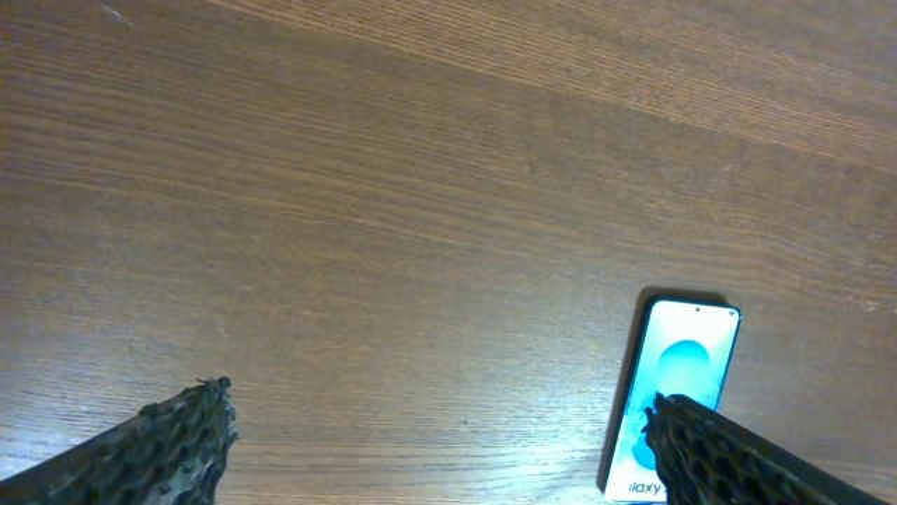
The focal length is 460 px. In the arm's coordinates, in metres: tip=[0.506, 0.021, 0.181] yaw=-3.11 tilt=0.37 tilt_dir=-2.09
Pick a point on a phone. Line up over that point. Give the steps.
Phone: pixel (690, 328)
Where the gripper would land: (384, 266)
Error right in the image ≈ 0.214 m
Error up in the image ≈ -0.048 m
Image right, in the arm's axes = (cos(yaw), sin(yaw)) = (cos(-3.11), sin(-3.11)) = (-1.000, -0.032)
Image up, in the arm's axes = (-sin(yaw), cos(yaw)) = (0.032, -1.000)
Move = error right * image right + error up * image up = 0.214 * (-1.000, -0.032) + (-0.048) * (0.032, -1.000) = (-0.216, 0.041) m
Target = tip + move = (0.506, 0.021) + (-0.216, 0.041) = (0.290, 0.062) m
Distance to move = sqrt((-0.216)^2 + 0.041^2) = 0.220 m
Lined up to begin with (within 0.02 m)? 0.220 >= 0.02, so no
